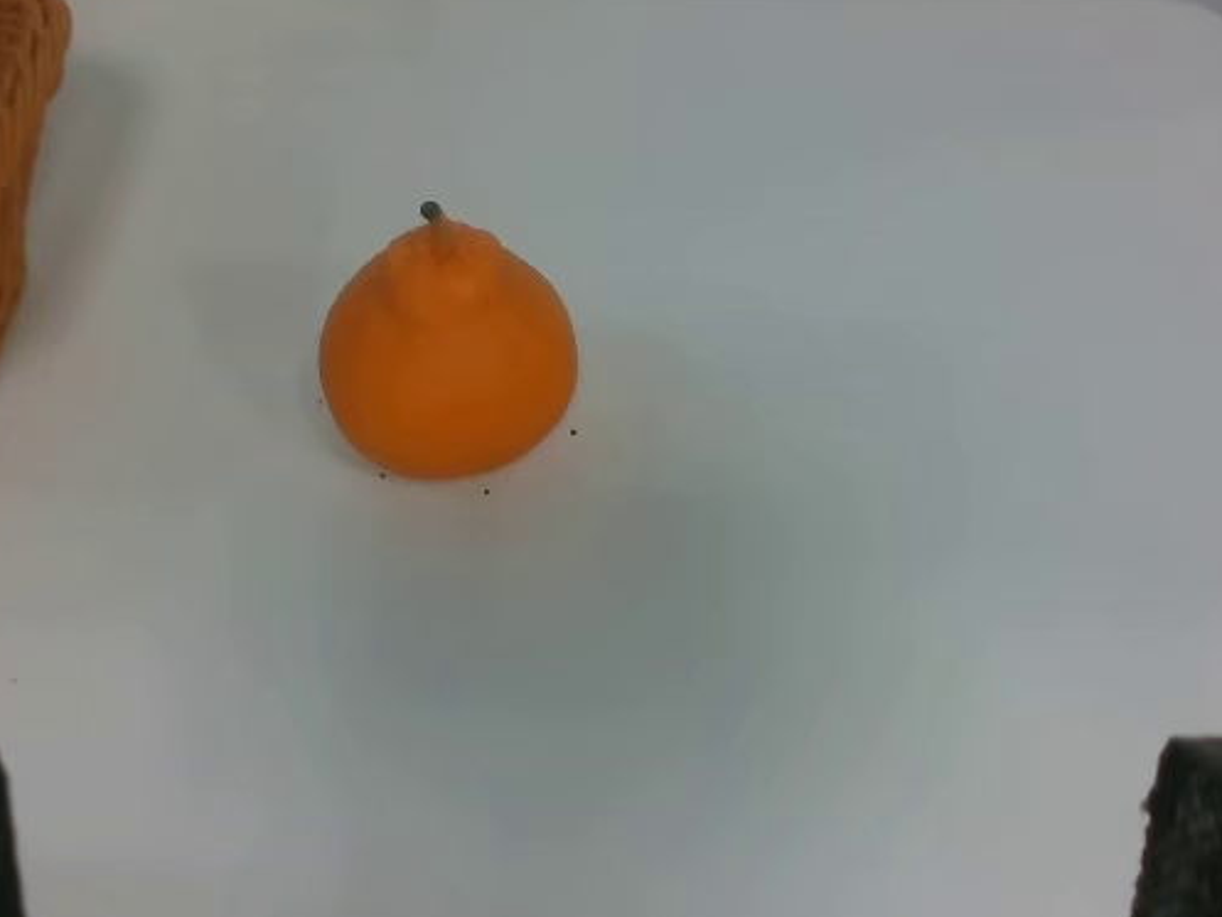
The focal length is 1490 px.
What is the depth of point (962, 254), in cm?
57.2
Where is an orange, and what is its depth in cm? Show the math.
Pixel: (448, 352)
Edge pixels: (357, 450), (536, 271)
Apparent size = √((536 - 357)² + (450 - 271)²) = 253 px
Real size ≈ 8.1 cm
Depth = focal length × real size / apparent size = 1490 × 8.1 / 253 = 47.7 cm
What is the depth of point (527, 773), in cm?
42.7
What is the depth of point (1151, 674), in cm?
44.6
